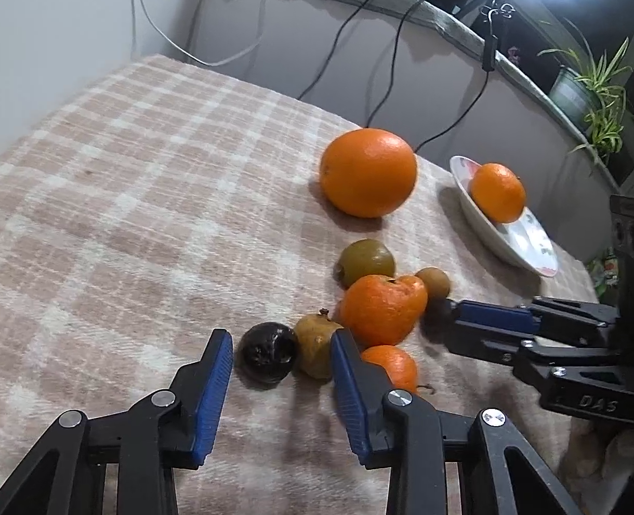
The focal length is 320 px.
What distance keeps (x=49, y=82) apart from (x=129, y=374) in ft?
0.73

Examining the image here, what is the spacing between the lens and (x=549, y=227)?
2.185ft

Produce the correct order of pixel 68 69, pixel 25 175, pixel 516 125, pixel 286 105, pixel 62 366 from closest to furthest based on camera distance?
1. pixel 62 366
2. pixel 25 175
3. pixel 68 69
4. pixel 286 105
5. pixel 516 125

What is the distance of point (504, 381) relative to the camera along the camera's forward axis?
0.19 m

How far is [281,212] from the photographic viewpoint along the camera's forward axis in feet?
0.65

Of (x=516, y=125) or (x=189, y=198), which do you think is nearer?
(x=189, y=198)

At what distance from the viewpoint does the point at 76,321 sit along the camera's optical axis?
102mm

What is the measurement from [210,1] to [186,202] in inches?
16.55

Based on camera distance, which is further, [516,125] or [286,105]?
[516,125]

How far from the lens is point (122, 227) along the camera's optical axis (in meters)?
0.14

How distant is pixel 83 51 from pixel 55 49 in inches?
1.67

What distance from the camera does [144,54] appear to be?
11.33 inches

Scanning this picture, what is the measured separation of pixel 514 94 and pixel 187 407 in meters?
0.64

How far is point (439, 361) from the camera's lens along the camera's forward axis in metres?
0.17

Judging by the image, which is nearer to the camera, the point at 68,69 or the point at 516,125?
the point at 68,69

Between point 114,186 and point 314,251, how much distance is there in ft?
0.41

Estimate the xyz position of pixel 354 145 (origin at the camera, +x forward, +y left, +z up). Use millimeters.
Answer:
(197, -25, 72)

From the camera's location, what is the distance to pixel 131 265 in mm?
129

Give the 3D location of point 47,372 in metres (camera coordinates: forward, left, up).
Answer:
(0.083, 0.101, -0.045)

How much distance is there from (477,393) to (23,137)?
1.158 feet

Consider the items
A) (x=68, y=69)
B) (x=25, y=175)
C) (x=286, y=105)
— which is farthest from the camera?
(x=286, y=105)

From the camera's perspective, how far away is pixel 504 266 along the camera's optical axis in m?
0.30

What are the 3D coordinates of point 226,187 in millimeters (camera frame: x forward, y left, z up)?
(190, 56, 44)
